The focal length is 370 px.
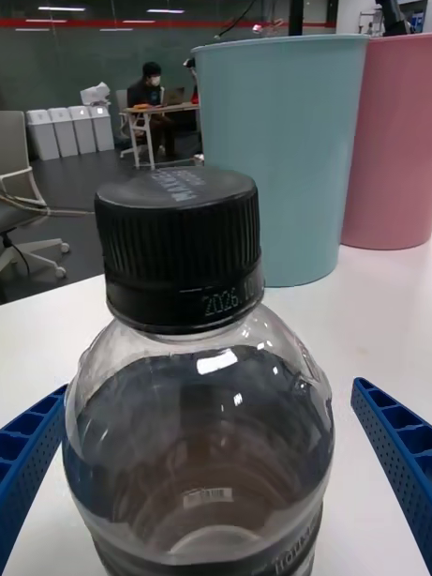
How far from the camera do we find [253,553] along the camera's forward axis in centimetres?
7.3

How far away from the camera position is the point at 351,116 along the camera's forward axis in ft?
1.07

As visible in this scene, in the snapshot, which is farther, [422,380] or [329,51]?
[329,51]

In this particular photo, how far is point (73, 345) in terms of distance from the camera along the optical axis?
0.32m

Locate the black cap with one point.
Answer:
(179, 244)

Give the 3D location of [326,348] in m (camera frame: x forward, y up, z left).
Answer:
(0.297, -0.049, -0.090)

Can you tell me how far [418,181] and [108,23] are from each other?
22.610 ft

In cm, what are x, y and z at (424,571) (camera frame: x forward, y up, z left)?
(15.6, -12.2, -9.0)

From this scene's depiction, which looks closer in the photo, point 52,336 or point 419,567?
point 419,567

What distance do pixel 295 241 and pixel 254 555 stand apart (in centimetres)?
31.4

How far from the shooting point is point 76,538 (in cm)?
18.2

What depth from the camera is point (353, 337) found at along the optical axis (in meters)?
0.31

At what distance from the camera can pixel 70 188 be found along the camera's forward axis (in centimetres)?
420.2

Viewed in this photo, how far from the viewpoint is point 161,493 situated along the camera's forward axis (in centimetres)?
7.2

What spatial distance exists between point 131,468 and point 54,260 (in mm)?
2681

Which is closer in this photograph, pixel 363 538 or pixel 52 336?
pixel 363 538

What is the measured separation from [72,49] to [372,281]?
6734 millimetres

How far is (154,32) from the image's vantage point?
19.741ft
